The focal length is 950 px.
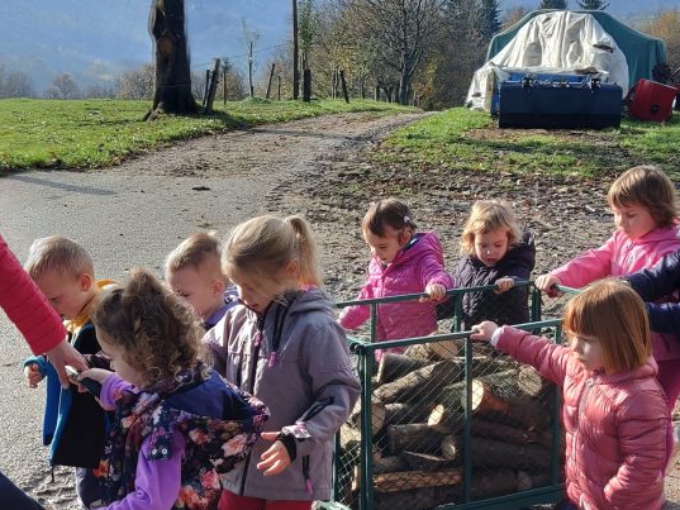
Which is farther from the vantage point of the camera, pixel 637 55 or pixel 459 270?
pixel 637 55

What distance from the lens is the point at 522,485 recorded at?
3.55 meters

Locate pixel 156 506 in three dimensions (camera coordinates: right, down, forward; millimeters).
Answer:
(-456, 627, 2341)

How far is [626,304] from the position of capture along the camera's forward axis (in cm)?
294

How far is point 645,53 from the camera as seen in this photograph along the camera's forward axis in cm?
2763

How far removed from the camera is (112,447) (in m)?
2.51

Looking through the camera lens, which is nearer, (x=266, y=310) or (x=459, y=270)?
(x=266, y=310)

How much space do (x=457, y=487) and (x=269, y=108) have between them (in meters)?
23.3

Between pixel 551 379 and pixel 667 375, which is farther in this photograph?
pixel 667 375

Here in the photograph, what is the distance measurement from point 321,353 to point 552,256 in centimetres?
599

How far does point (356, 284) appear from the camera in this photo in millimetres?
7441

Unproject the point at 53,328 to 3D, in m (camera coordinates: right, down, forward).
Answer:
(-0.83, 0.21, 2.75)

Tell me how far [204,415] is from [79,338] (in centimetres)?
89

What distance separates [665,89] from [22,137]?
14.4 m

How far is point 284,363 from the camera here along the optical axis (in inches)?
115

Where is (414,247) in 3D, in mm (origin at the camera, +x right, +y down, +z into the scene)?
(344, -34, 4369)

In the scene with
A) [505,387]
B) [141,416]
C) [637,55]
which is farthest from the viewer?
[637,55]

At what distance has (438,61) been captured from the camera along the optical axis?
188 feet

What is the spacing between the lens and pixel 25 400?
542cm

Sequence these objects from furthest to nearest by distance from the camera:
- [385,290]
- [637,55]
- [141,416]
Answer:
[637,55] > [385,290] > [141,416]

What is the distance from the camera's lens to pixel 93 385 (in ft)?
8.49

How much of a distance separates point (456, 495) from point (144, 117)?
17.9 metres

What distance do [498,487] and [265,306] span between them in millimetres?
1206
